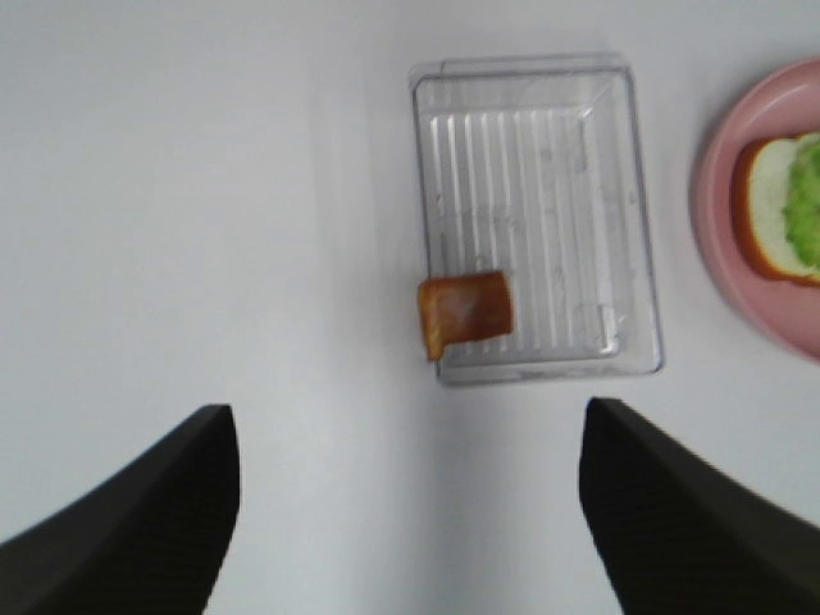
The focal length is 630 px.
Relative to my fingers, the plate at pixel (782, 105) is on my right.
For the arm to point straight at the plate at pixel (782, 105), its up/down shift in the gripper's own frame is 3 cm up.
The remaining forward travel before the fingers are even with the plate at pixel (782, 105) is 33 cm.
